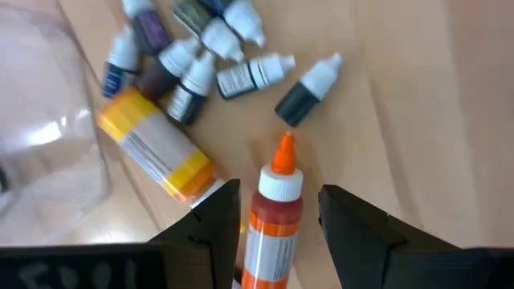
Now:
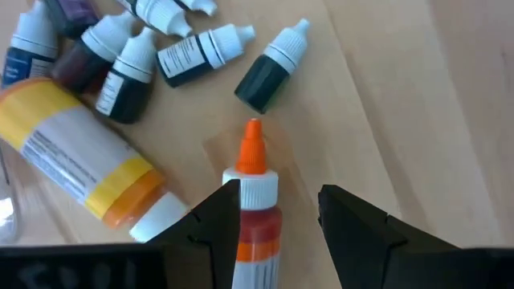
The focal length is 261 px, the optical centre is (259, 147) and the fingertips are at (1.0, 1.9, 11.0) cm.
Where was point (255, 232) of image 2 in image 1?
[282, 218]
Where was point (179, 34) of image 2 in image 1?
[234, 60]
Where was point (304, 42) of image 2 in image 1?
[334, 75]
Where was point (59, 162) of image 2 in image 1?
[146, 155]
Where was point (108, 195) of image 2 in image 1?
[178, 181]
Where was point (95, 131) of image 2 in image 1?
[170, 133]
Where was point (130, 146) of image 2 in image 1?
[192, 142]
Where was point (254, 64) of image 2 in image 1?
[292, 90]
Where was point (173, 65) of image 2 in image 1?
[229, 86]
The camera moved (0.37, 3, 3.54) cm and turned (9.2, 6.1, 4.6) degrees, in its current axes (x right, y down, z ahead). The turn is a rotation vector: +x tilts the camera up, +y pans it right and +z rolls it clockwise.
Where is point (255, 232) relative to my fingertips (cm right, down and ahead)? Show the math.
In image 1: (282, 218)
Lens distortion: small
With the camera's turn undone = (282, 218) rotated by (-9.2, -6.1, -4.6) degrees = (262, 264)
Disparity in y = 264 − 232 = 32 px
Pixels from centre = 264 − 147 = 117 px
Depth = (focal length × move down − pixels from centre × move ahead) ÷ disparity = (261 × 3 − 117 × 3.54) ÷ 32 = (783 − 414.18) ÷ 32 = 368.82 ÷ 32 = 11.5 cm
Right of the camera = (x − centre x) × depth ÷ focal length = (255 − 259) × 11.5 ÷ 261 = -0.2 cm
Down from the camera = (y − centre y) × depth ÷ focal length = (232 − 147) × 11.5 ÷ 261 = 3.7 cm
From the fingertips = (right, down, depth) − fingertips = (-0.2, 3.7, 11.5) − (1.0, 1.9, 11.0) = (-1.2, 1.8, 0.5) cm
Would closing now pinch that exact spot? no
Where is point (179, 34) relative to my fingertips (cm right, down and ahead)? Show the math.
In image 1: (234, 60)
Lens distortion: small
With the camera's turn undone = (234, 60) rotated by (-9.2, -6.1, -4.6) degrees = (202, 107)
Disparity in y = 107 − 34 = 73 px
Pixels from centre = 107 − 147 = -40 px
Depth = (focal length × move down − pixels from centre × move ahead) ÷ disparity = (261 × 3 − (-40) × 3.54) ÷ 73 = (783 − (-141.6)) ÷ 73 = 924.6 ÷ 73 = 12.7 cm
Right of the camera = (x − centre x) × depth ÷ focal length = (179 − 259) × 12.7 ÷ 261 = -3.9 cm
Down from the camera = (y − centre y) × depth ÷ focal length = (34 − 147) × 12.7 ÷ 261 = -5.5 cm
From the fingertips = (right, down, depth) − fingertips = (-3.9, -5.5, 12.7) − (1.0, 1.9, 11.0) = (-4.9, -7.4, 1.7) cm
Would closing now pinch that exact spot? no
